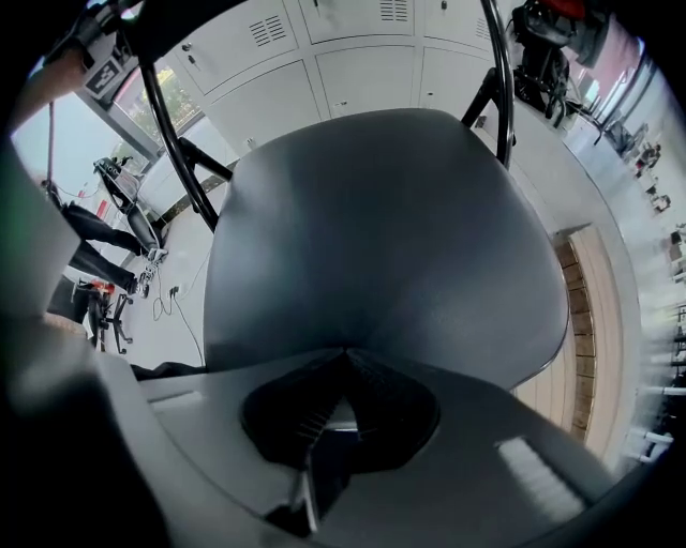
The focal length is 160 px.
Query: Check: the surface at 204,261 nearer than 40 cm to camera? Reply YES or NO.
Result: NO
